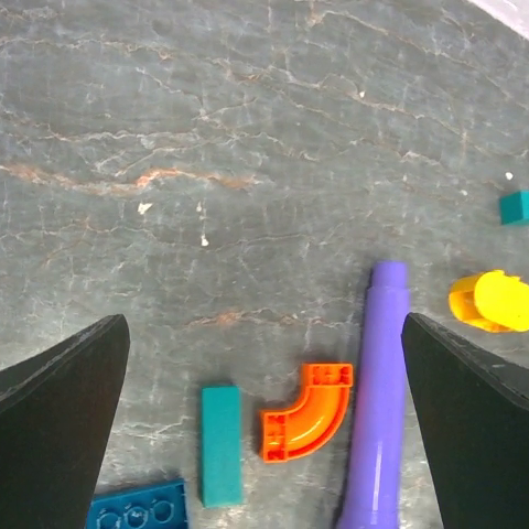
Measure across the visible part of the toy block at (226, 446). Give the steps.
Real span ≈ 2.7 cm
Edge pixels: (199, 447), (241, 446)
Span in the image = √((241 − 199)² + (447 − 446)²) = 42 px
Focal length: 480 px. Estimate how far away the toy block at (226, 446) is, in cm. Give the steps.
Depth = focal length × real span / span in the image = 480 × 2.7 / 42 = 30.9 cm
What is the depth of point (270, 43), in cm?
37.9
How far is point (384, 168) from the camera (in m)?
0.39
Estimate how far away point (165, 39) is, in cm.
35.2
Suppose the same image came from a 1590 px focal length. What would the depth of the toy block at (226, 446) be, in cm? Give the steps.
Depth = focal length × real span / span in the image = 1590 × 2.7 / 42 = 102.2 cm
